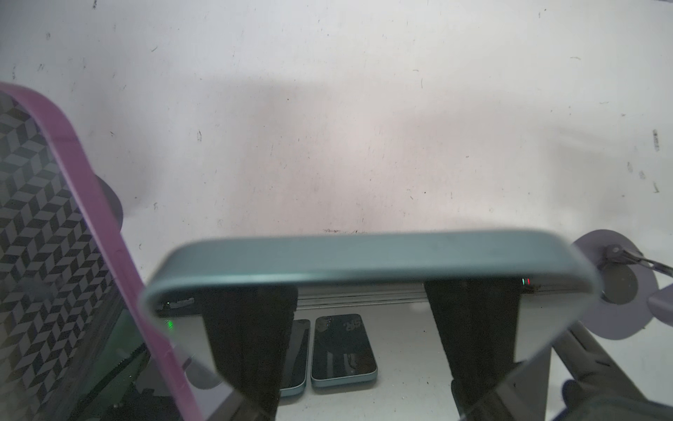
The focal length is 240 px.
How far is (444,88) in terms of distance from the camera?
0.23 metres

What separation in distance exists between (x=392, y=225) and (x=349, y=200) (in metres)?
0.04

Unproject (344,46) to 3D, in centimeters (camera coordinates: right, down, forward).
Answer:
(-1.6, -17.3, 23.8)

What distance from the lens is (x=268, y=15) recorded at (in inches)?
9.49

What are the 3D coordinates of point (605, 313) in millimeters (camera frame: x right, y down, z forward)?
(210, 67, 200)

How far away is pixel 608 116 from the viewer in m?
0.24

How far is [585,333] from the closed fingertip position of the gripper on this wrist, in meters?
0.13

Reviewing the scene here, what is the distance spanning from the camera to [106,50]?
226 millimetres

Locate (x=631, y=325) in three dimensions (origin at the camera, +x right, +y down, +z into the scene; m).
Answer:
(0.231, 0.076, 0.199)

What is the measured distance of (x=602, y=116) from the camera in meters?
0.24

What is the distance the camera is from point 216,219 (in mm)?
201

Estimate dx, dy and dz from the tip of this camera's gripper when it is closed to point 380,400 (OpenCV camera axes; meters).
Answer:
(0.016, 0.072, 0.087)

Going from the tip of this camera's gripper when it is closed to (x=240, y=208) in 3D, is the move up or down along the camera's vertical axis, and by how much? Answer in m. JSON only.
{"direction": "up", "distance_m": 0.067}

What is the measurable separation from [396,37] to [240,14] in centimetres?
16.2

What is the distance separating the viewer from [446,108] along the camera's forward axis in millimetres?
230

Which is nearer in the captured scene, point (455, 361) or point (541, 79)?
point (455, 361)

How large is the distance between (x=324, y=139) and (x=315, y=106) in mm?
33

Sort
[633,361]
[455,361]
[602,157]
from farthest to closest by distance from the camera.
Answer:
[602,157]
[633,361]
[455,361]

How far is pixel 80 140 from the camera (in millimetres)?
209

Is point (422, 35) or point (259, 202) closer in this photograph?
point (259, 202)

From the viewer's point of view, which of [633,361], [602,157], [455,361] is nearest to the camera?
[455,361]

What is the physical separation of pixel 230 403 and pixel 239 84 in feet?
0.82

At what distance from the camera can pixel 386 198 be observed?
21.1 cm

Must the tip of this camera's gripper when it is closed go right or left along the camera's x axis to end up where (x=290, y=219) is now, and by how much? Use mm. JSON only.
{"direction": "left", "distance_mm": 60}

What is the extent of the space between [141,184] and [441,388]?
0.30m

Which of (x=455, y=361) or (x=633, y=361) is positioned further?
(x=633, y=361)

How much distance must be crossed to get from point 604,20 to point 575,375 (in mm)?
357
